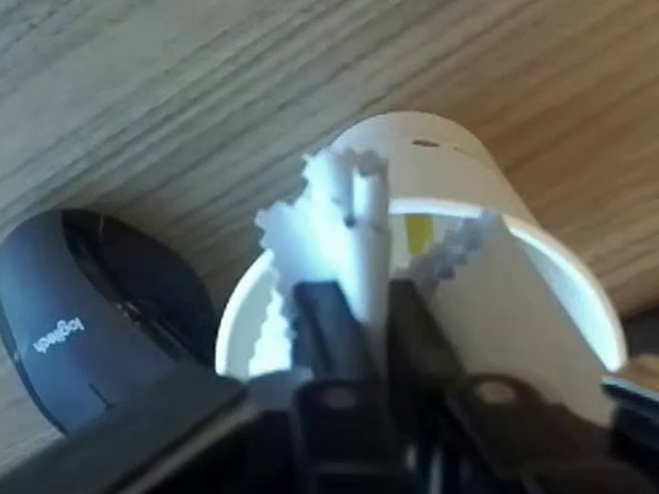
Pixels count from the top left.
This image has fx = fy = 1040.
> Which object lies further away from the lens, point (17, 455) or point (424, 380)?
point (17, 455)
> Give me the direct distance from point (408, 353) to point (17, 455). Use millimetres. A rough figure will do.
290
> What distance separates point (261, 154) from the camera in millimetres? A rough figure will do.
338
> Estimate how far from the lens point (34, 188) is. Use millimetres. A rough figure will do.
350
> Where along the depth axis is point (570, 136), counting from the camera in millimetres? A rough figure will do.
327
